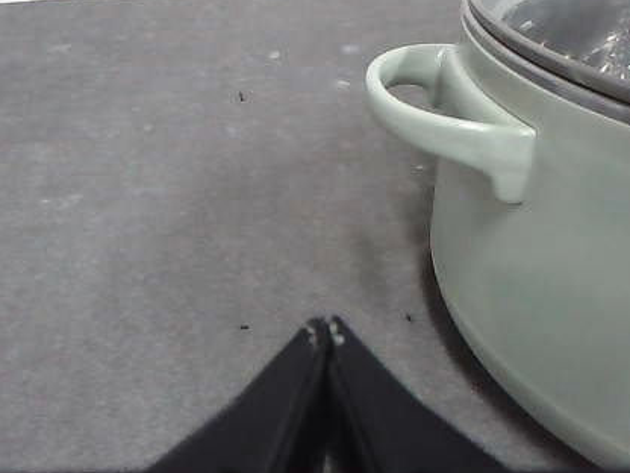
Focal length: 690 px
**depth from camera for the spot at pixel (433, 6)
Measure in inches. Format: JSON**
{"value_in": 26.0}

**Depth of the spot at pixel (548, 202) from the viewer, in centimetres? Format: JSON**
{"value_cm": 19.3}

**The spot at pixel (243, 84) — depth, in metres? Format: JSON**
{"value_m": 0.524}

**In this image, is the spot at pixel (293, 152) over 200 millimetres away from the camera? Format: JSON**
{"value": true}

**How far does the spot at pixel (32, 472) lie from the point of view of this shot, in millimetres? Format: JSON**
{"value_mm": 251}

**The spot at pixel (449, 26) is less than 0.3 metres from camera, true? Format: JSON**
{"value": false}

